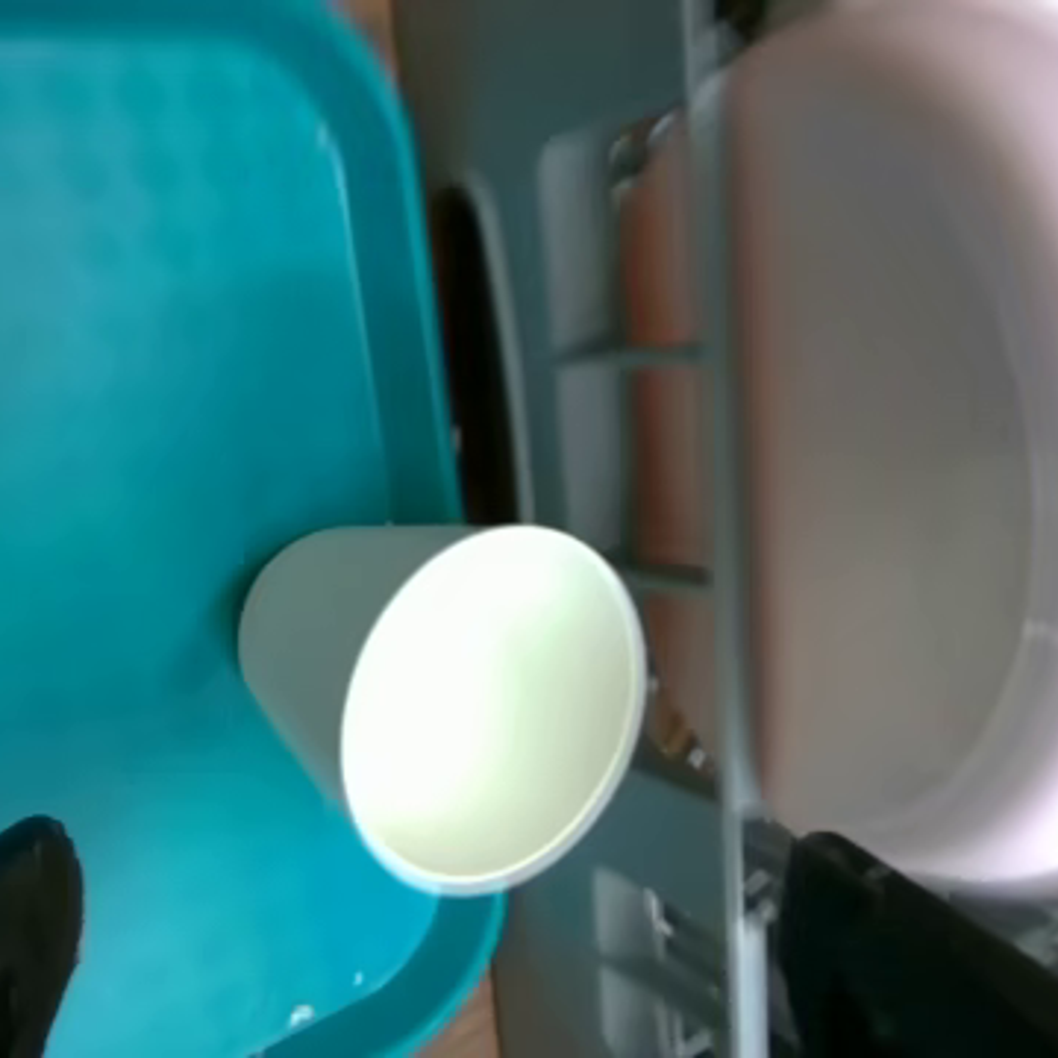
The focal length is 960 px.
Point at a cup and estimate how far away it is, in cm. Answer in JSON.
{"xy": [442, 650], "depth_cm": 20.8}
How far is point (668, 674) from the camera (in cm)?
23.5
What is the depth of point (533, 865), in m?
0.21
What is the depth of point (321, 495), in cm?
26.5
